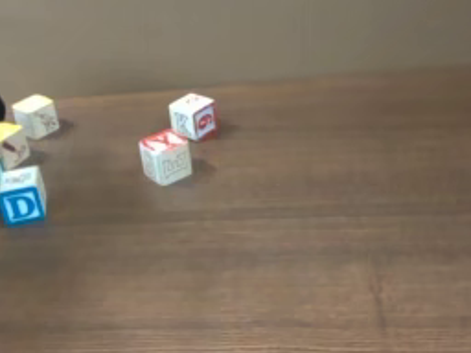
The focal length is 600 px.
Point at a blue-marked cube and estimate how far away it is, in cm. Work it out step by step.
Location: (22, 186)
Edge pixels: (17, 170), (26, 223)
Size in the image = sqrt((26 - 17)^2 + (223 - 170)^2) = 54 px
Actual size ≈ 4.0 cm
Depth = focal length * actual size / size in the image = 600 * 4.0 / 54 = 44.4 cm
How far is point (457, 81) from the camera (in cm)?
58.0
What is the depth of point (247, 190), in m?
0.451
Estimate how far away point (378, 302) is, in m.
0.336
